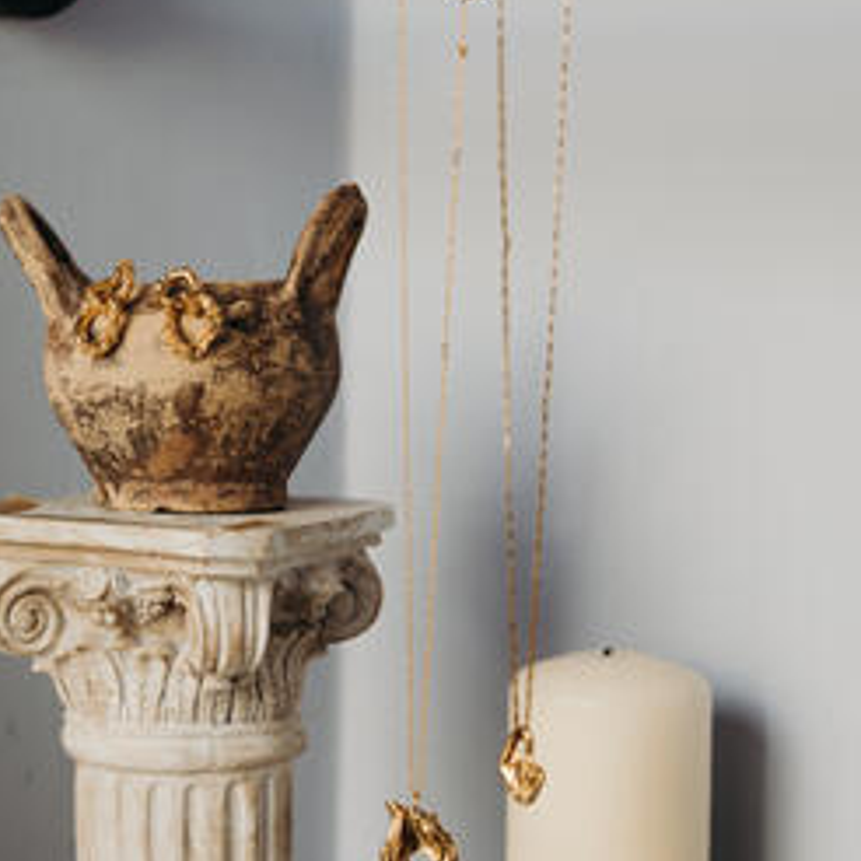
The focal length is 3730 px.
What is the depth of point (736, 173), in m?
1.134
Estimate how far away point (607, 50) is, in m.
1.167
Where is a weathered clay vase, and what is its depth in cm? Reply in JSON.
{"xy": [190, 365], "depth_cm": 103.8}
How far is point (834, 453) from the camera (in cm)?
110.9
